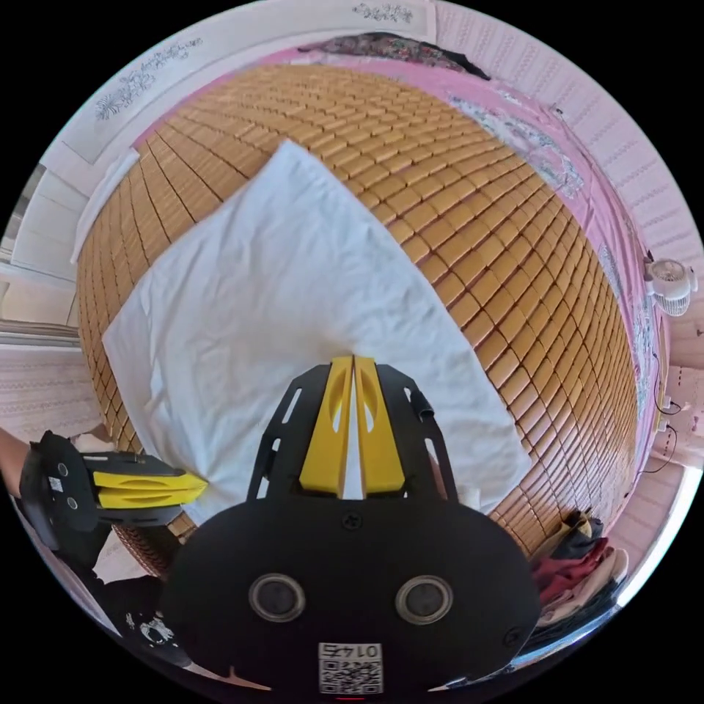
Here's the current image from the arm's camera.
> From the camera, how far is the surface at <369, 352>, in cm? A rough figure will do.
18 cm from the camera.
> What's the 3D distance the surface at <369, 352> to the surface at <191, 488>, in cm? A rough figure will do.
24 cm or so.
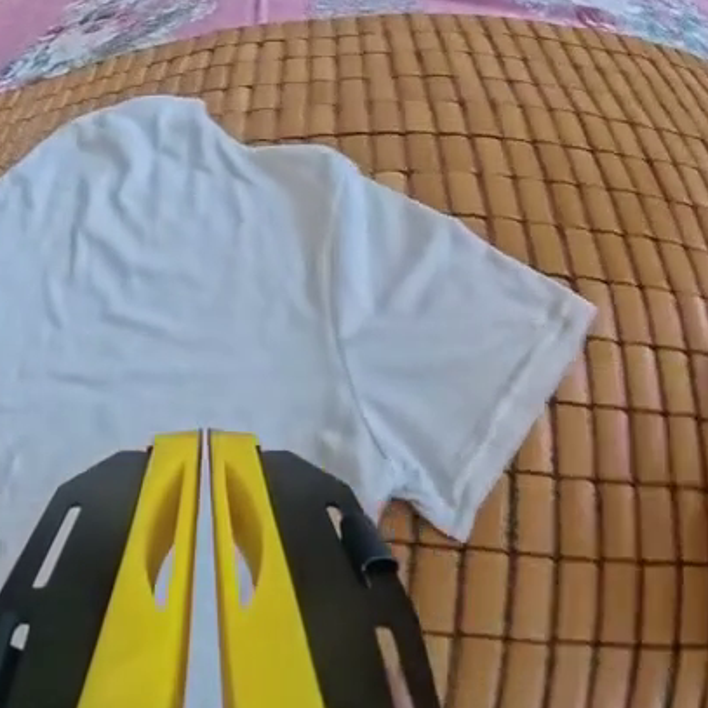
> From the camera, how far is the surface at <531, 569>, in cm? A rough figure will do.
25 cm from the camera.
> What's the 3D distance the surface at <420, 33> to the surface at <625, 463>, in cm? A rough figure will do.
45 cm or so.
